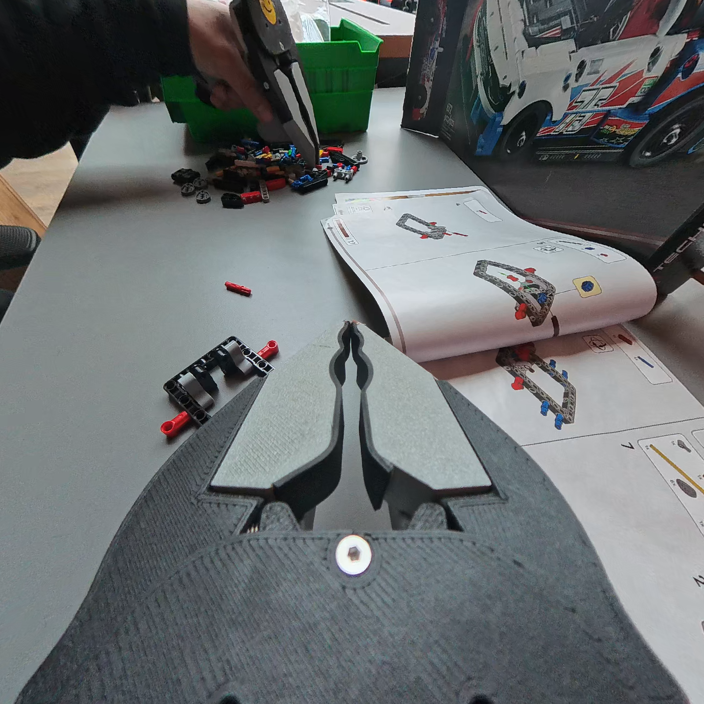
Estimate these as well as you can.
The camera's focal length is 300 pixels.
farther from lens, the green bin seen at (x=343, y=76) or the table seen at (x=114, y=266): the green bin
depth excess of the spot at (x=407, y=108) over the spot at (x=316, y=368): 0.367 m
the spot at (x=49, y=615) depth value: 0.128 m
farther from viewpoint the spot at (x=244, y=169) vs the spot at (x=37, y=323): the spot at (x=244, y=169)
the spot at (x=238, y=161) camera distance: 0.374 m
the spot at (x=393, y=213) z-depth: 0.330 m
